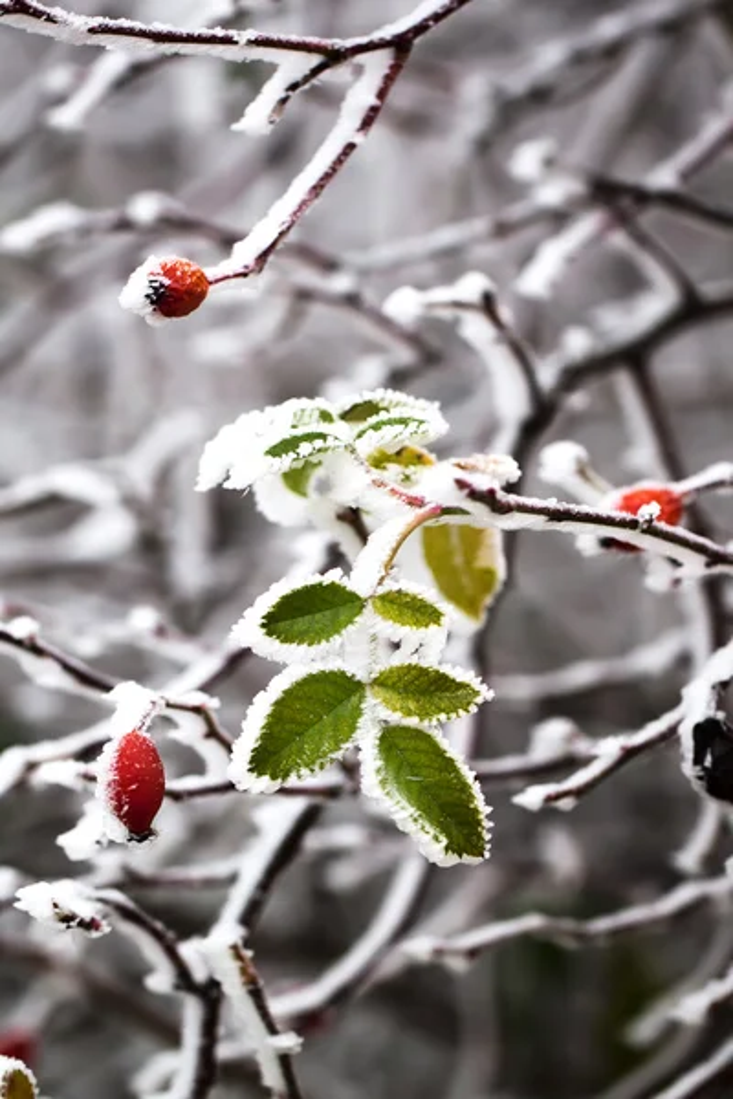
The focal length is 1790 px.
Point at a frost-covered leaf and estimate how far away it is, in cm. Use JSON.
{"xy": [270, 444], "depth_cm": 29.6}
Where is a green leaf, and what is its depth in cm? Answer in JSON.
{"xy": [427, 794], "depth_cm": 28.5}
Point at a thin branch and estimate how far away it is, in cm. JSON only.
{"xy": [603, 762], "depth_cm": 33.5}
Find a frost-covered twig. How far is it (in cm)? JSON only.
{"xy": [317, 165], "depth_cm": 30.2}
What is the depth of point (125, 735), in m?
0.293
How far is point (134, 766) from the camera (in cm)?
28.9
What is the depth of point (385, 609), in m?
0.293
